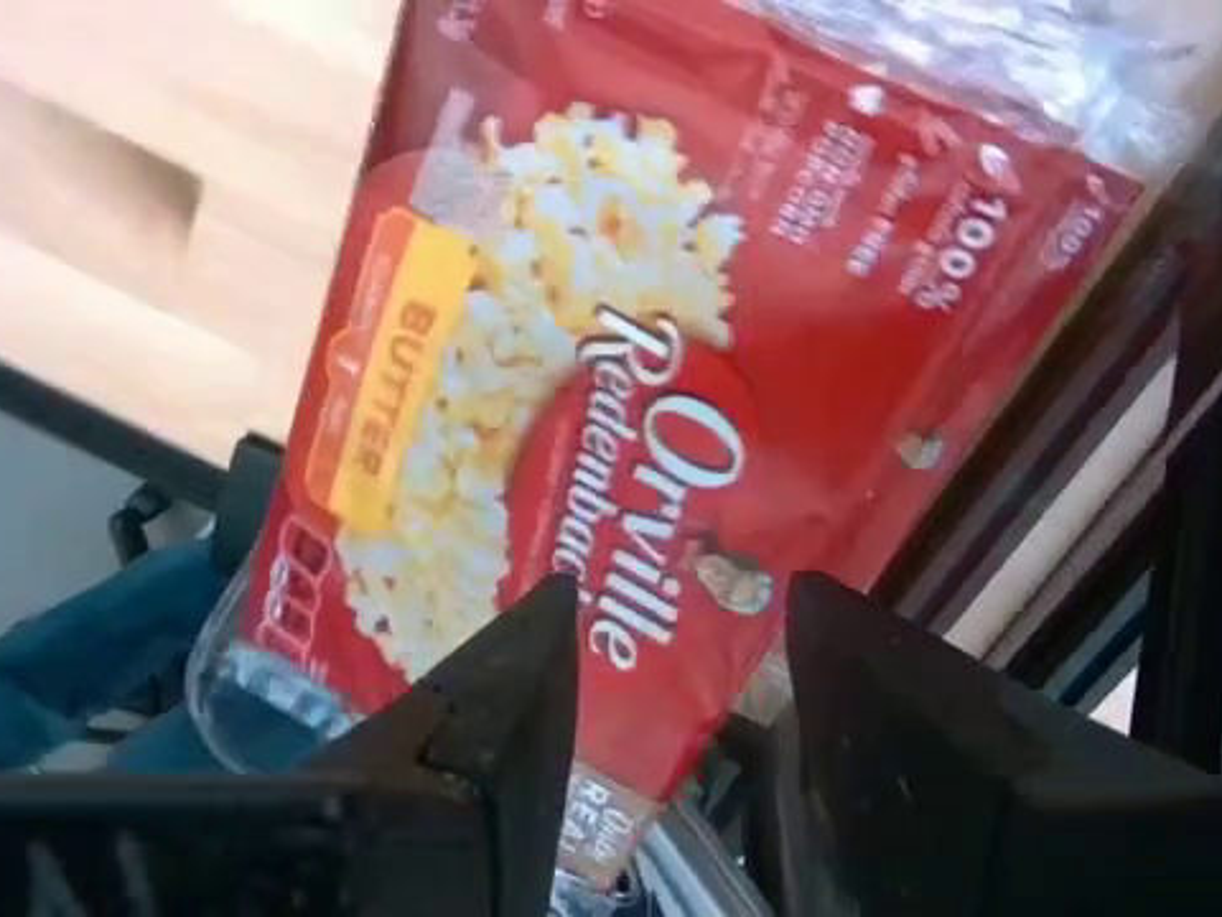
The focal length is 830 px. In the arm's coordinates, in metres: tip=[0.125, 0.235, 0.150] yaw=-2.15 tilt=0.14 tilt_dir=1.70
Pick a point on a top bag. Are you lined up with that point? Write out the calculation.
Top bag: pixel (622, 406)
Where the gripper would land: (683, 471)
Gap right in the picture ≈ -0.011 m
Gap up in the picture ≈ 0.011 m
Picture right, in the arm's axes = (cos(yaw), sin(yaw)) = (cos(-2.15), sin(-2.15)) = (-0.547, -0.837)
Picture up, in the arm's axes = (-sin(yaw), cos(yaw)) = (0.837, -0.547)
Move = gap right · picture right + gap up · picture up = -0.011 · (-0.547, -0.837) + 0.011 · (0.837, -0.547) = (0.015, 0.003) m
Goal = tip + move = (0.125, 0.235) + (0.015, 0.003) = (0.140, 0.238) m
Length of the move = √(0.015² + 0.003²) = 0.015 m
Lined up (within 0.02 m)? 0.015 < 0.02, so yes
